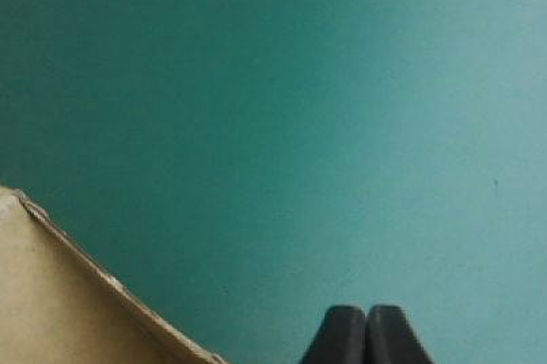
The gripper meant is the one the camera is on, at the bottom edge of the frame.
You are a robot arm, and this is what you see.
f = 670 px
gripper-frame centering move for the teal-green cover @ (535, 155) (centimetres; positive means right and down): 12.3, 7.9
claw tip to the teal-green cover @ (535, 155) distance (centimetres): 37.3
